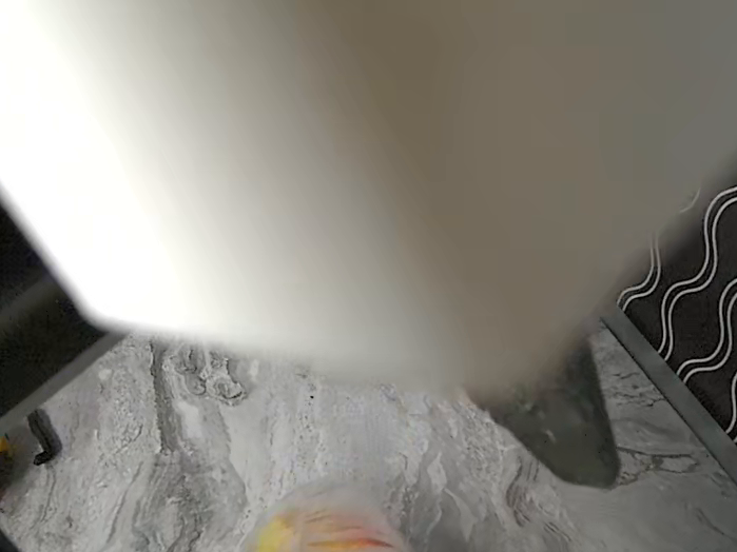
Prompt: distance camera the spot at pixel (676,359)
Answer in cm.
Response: 58.6cm.

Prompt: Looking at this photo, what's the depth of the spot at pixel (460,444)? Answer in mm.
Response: 501mm.

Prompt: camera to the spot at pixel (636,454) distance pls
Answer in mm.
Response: 501mm.

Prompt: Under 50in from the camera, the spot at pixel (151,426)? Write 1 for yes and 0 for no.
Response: 1

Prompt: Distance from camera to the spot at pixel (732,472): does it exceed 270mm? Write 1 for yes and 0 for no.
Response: 1

